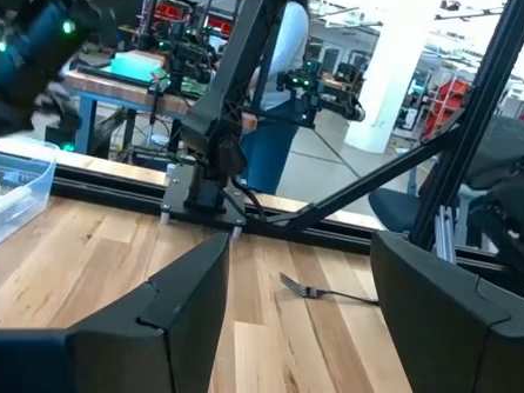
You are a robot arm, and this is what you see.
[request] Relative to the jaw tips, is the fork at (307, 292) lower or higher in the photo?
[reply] Lower
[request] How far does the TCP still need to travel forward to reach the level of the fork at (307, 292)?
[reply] 30.7 cm
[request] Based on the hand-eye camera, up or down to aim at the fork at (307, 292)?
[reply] Down
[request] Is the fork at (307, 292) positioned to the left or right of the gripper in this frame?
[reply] Right
